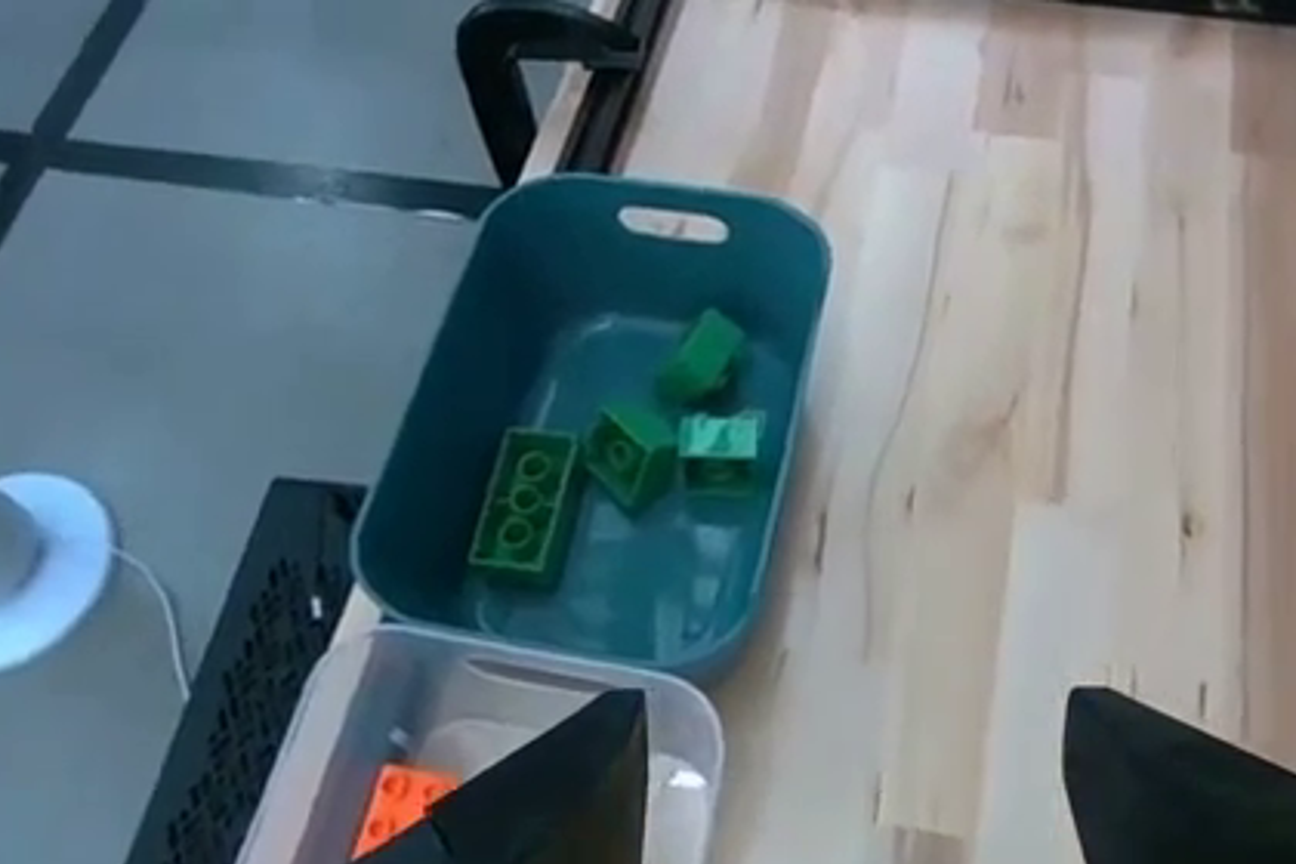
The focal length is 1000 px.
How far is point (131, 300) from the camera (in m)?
1.620
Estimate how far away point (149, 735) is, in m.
1.300
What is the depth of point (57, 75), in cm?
186.5
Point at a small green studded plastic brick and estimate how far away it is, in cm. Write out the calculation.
Location: (523, 535)
Edge pixels: (485, 495), (575, 519)
Span in pixels = √((575 − 485)² + (519 − 495)²) = 93 px
Real span ≈ 3.9 cm
Distance = focal length × real span / span in pixels = 1000 × 3.9 / 93 = 41.9 cm
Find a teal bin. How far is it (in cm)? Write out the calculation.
Location: (590, 279)
Edge pixels: (425, 376), (791, 451)
Span in pixels = √((791 − 425)² + (451 − 376)²) = 374 px
Real span ≈ 15.5 cm
Distance = focal length × real span / span in pixels = 1000 × 15.5 / 374 = 41.4 cm
